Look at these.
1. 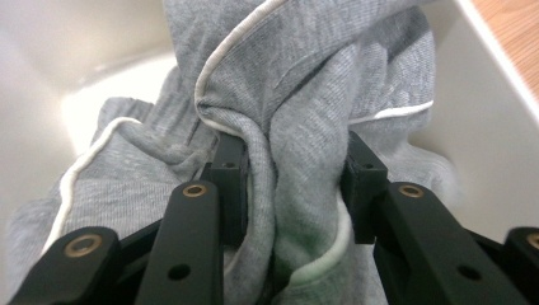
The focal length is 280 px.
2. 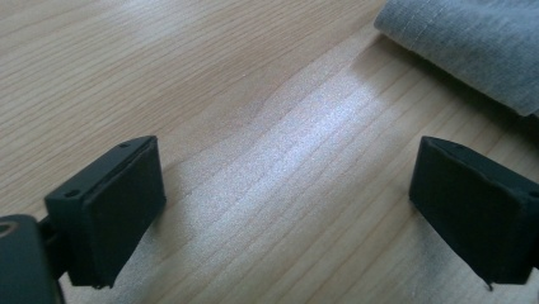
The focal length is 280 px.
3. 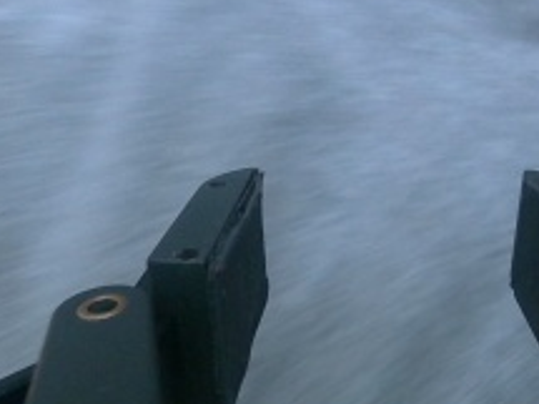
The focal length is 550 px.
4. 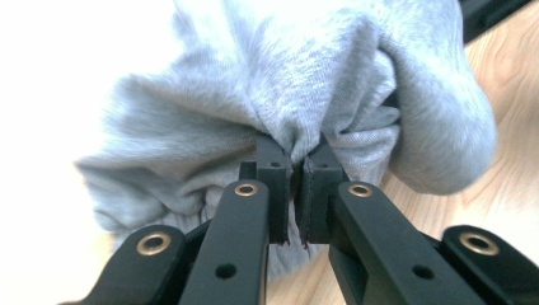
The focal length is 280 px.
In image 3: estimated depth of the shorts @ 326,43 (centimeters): 19
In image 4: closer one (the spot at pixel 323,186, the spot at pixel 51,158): spot at pixel 323,186
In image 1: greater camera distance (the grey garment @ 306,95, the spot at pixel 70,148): spot at pixel 70,148
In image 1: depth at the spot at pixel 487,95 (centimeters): 11
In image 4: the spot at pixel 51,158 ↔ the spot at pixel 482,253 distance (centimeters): 24
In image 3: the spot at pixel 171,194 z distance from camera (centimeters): 17
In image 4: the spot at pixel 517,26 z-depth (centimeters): 27
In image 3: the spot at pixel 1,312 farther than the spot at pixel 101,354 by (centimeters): 9
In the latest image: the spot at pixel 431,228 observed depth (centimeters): 17
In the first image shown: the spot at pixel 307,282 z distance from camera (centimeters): 8
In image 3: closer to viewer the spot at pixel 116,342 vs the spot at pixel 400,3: spot at pixel 116,342
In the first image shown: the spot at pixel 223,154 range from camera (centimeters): 9
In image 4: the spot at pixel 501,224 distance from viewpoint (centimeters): 17
